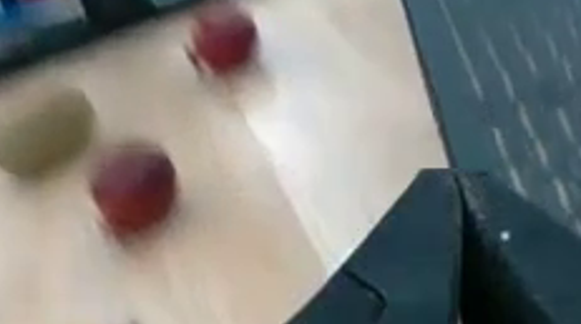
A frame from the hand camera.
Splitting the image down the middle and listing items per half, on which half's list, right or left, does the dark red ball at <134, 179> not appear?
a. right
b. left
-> a
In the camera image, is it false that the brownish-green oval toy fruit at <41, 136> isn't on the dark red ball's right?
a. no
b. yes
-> a
